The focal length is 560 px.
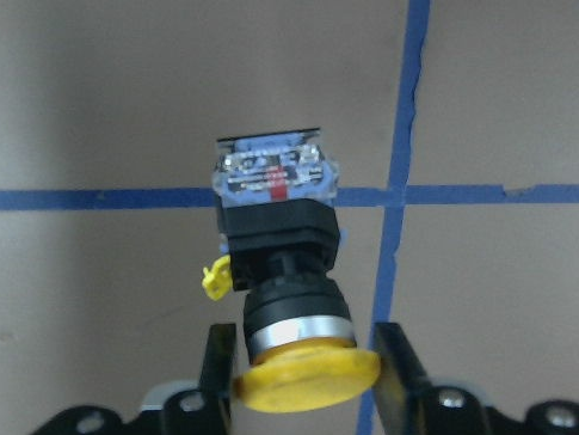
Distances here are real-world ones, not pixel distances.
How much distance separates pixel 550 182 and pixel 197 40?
0.183 meters

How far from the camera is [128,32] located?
9.07 inches

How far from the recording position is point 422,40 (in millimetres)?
249

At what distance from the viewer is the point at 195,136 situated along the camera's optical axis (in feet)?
0.815

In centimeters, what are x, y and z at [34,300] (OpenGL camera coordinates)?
(-12.3, -4.0, -26.3)

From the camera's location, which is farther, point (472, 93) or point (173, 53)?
point (472, 93)

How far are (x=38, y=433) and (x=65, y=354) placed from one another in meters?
0.189

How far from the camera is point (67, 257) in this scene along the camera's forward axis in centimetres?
25.9

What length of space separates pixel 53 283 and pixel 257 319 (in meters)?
0.159

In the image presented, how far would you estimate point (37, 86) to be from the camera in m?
0.232

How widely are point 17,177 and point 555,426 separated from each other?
227 mm

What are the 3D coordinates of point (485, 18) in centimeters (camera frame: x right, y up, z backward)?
(8.6, 8.8, -25.0)

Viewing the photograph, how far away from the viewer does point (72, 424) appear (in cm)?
10.1

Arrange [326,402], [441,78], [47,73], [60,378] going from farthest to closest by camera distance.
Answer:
[60,378] → [441,78] → [47,73] → [326,402]

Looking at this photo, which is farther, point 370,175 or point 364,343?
point 364,343

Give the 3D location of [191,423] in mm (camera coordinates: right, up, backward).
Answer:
(-18, -38, -103)

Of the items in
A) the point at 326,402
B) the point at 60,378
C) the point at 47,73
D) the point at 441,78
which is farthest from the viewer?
the point at 60,378

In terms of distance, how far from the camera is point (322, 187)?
15.9cm

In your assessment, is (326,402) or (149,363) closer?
(326,402)

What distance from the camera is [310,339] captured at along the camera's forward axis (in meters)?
0.136

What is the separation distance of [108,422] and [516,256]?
0.796ft

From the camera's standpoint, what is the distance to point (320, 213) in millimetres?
154

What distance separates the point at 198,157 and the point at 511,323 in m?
0.190
